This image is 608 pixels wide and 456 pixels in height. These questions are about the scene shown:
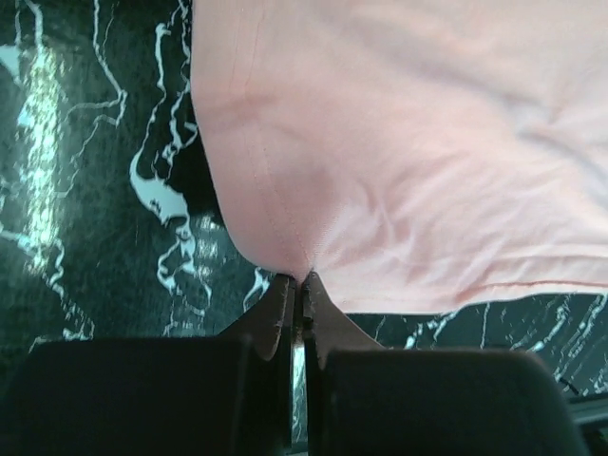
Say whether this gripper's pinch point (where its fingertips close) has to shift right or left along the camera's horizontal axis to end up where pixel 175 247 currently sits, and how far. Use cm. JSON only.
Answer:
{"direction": "left", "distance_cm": 6.0}

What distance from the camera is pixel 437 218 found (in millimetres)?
214

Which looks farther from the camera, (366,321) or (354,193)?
(366,321)

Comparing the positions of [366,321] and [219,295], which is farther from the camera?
[366,321]

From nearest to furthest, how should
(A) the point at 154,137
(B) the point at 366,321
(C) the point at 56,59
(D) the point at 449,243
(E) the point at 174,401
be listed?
(E) the point at 174,401
(C) the point at 56,59
(A) the point at 154,137
(D) the point at 449,243
(B) the point at 366,321

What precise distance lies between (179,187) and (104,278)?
0.182ft

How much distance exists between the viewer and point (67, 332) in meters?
0.174

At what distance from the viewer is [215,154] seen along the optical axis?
6.43 inches

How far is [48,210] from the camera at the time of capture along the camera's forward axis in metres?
0.149

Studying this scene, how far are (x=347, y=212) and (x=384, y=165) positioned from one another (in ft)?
0.100

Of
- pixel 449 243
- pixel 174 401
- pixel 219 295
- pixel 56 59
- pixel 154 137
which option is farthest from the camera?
pixel 449 243

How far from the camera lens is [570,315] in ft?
1.127

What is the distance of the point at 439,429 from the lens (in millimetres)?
30

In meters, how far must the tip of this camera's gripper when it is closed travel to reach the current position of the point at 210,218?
0.057

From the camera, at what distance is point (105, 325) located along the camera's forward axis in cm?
17.9

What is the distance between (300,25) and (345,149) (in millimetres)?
58

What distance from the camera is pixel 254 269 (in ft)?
0.646

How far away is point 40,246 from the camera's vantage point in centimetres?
15.4

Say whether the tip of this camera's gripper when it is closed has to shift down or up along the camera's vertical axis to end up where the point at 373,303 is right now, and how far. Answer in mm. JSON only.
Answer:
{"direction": "down", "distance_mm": 24}

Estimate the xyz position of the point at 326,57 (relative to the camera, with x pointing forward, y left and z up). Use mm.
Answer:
(160, -9, 76)

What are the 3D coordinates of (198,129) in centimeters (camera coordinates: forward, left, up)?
(15.8, 4.6, 4.3)

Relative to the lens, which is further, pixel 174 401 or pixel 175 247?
pixel 175 247

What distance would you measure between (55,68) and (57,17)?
17mm

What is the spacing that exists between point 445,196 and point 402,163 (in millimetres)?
37

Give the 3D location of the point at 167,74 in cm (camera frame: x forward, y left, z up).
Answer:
(14.5, 5.4, 6.2)

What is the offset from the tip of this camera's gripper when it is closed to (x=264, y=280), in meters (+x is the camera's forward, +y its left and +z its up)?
(0.053, 0.020, -0.008)
